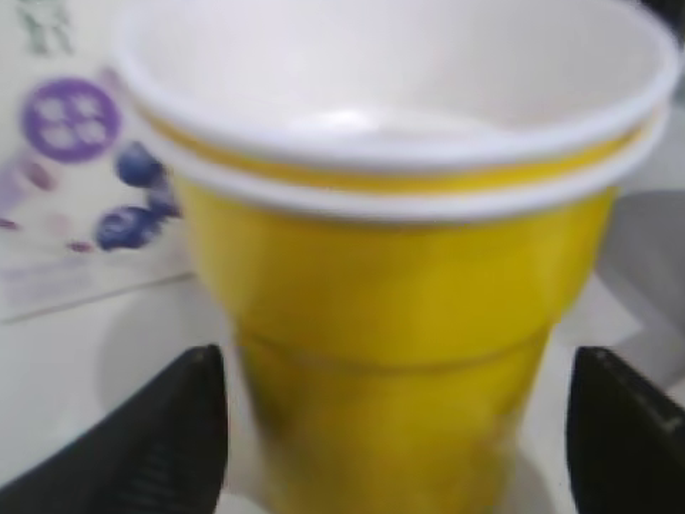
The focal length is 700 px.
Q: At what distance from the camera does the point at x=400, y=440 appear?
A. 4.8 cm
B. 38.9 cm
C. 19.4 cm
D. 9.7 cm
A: D
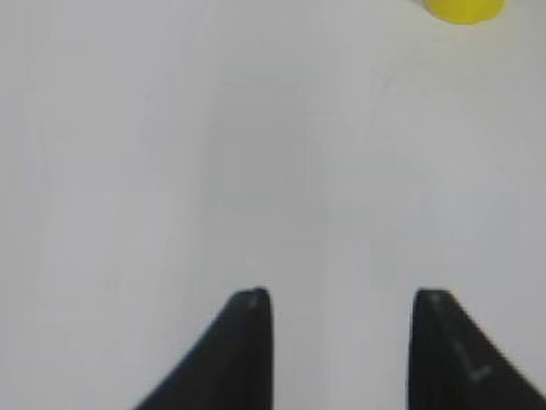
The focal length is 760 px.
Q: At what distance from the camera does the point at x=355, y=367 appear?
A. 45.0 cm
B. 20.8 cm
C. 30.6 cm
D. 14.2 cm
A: C
